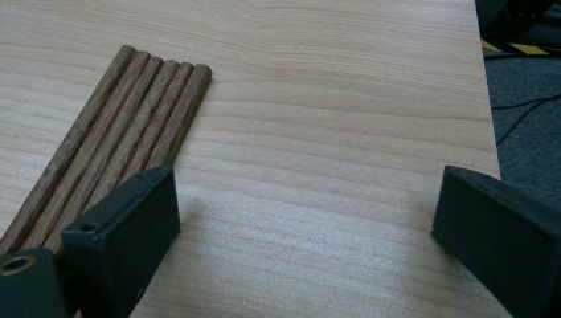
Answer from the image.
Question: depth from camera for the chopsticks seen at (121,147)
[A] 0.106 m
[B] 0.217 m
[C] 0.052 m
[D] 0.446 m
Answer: A

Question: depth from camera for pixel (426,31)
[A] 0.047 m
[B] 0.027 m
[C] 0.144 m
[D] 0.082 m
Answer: C

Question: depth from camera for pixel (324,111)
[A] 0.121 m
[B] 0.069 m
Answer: A

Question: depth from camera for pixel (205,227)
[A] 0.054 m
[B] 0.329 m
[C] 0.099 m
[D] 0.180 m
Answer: C

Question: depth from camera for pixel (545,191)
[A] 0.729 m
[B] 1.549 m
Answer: A

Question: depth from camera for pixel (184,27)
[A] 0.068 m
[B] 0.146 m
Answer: B

